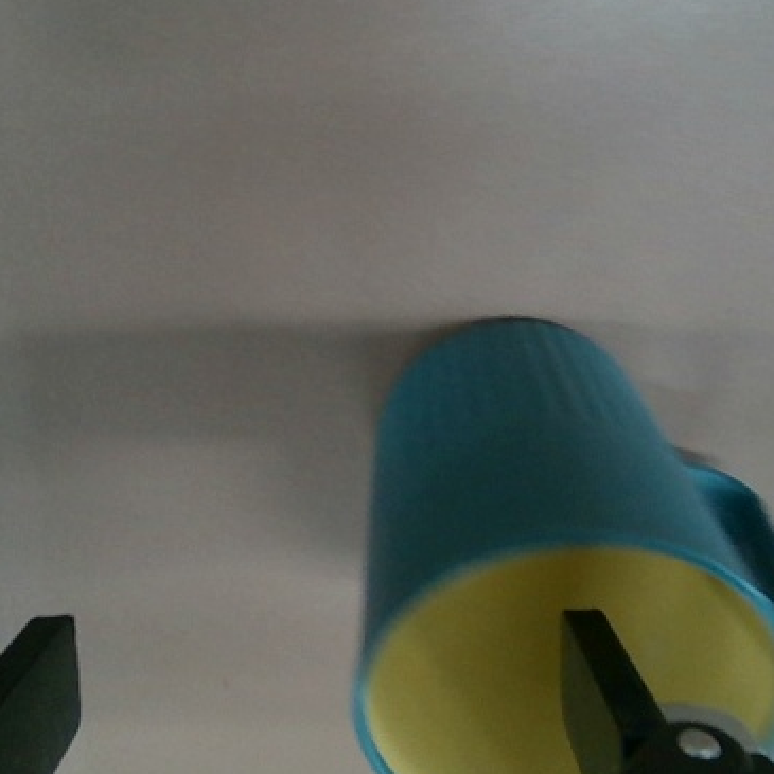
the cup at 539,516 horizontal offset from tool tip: Right by 39 millimeters
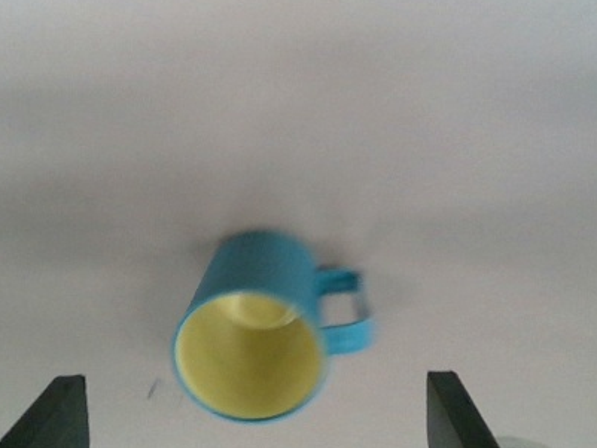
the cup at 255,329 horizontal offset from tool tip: Left by 14 millimeters
